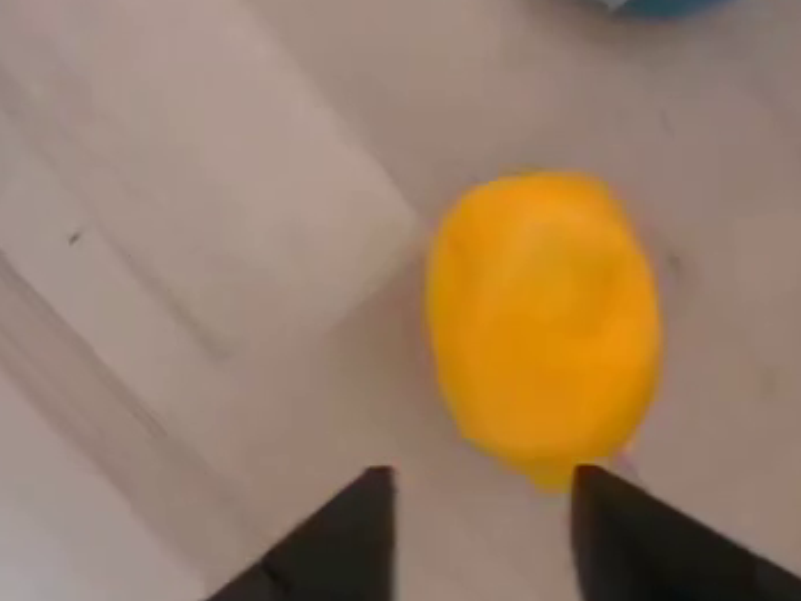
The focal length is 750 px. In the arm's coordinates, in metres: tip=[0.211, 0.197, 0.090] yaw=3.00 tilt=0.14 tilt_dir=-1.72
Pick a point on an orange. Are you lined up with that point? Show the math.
Orange: pixel (540, 297)
Spot straight below the gripper: (469, 399)
Offset right in the image: about 0.015 m
Offset up in the image: about 0.023 m
Image right, in the arm's axes = (cos(yaw), sin(yaw)) = (cos(3.00), sin(3.00)) = (-0.990, 0.141)
Image up, in the arm's axes = (-sin(yaw), cos(yaw)) = (-0.141, -0.990)
Move = offset right * image right + offset up * image up = 0.015 * (-0.990, 0.141) + 0.023 * (-0.141, -0.990) = (-0.018, -0.021) m
Target = tip + move = (0.211, 0.197) + (-0.018, -0.021) = (0.193, 0.176) m
Length of the move = sqrt((-0.018)^2 + (-0.021)^2) = 0.028 m
Lined up (within 0.02 m)? 0.028 >= 0.02, so no
